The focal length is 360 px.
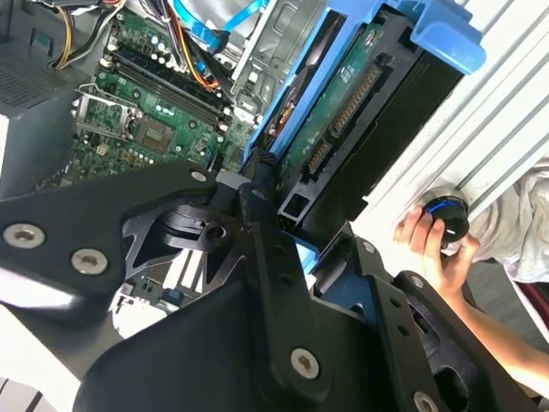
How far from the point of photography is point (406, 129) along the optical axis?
11.3 cm

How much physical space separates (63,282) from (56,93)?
0.390m

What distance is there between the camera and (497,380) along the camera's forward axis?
8.7 cm

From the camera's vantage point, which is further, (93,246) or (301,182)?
(301,182)

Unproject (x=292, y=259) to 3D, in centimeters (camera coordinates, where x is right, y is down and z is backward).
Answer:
(0.5, 1.3, -9.0)

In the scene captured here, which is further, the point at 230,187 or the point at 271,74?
the point at 271,74

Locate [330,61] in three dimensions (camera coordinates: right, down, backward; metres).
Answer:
(0.020, -0.052, -0.128)

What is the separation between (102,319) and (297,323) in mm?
37

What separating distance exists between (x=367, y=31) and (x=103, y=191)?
0.305 feet

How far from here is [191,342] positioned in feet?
0.215

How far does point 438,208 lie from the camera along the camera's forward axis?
0.478 meters

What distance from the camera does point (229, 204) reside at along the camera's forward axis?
0.119 meters

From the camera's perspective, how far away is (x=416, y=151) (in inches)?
18.68

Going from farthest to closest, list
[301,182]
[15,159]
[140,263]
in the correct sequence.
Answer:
[15,159] > [301,182] > [140,263]

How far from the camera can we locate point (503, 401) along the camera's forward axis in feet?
0.265

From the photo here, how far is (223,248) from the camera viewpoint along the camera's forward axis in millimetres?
110

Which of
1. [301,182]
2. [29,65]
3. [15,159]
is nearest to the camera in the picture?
[301,182]

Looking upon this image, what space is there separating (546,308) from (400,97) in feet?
3.323

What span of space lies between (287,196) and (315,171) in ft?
0.043

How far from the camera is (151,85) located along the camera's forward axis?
0.419 metres

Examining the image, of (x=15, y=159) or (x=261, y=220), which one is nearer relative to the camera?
(x=261, y=220)

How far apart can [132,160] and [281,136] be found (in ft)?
1.250

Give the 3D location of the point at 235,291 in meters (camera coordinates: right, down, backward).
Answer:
(-0.009, 0.019, -0.081)
